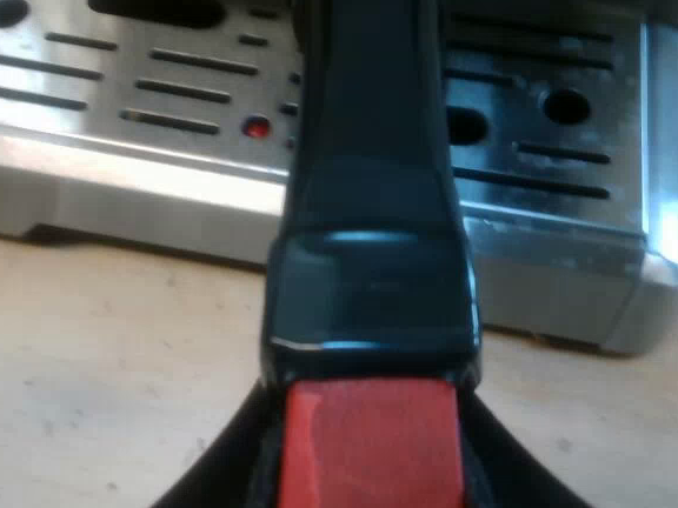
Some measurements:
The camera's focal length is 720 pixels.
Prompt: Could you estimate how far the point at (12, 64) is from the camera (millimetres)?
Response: 277 mm

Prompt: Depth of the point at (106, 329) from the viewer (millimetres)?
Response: 282 mm

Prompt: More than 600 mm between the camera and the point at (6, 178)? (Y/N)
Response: N

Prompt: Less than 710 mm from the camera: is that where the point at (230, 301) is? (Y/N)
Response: Y

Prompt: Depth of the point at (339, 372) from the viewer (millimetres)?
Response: 85 mm

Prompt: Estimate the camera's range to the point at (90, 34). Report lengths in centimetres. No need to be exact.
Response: 29 cm

